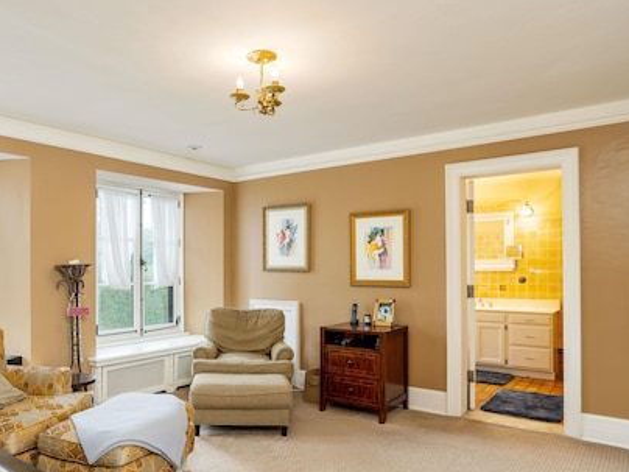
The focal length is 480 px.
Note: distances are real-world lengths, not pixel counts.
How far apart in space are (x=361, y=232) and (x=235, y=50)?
9.01 feet

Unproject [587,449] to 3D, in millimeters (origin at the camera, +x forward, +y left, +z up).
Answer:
(3847, -2021, -1614)

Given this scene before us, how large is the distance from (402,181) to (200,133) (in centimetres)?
202

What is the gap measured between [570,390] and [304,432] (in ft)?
7.06

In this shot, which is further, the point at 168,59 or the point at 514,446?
the point at 514,446

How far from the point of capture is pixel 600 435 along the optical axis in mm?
4001

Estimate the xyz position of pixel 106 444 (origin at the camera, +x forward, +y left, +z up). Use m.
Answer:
(2.44, 1.14, -1.14)

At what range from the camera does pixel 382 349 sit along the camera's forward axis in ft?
14.2

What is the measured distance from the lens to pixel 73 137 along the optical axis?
420 centimetres

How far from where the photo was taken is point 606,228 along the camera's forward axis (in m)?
4.07

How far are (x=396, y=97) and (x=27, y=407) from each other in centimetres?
331

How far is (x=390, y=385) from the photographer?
14.6 ft

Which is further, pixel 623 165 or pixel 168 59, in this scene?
pixel 623 165

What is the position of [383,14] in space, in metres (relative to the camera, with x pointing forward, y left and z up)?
(2.47, -0.31, 1.06)

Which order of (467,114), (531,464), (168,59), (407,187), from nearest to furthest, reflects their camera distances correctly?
(168,59) < (531,464) < (467,114) < (407,187)

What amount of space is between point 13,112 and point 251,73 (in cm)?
202

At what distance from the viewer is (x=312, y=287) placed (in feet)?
17.8

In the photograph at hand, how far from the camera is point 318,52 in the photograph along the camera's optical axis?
2841 mm

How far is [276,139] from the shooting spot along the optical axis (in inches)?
185

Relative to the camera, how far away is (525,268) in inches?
273

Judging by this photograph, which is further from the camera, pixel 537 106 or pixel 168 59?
pixel 537 106

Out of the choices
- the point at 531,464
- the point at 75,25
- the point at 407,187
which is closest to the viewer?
the point at 75,25

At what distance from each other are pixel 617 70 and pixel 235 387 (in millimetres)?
3373
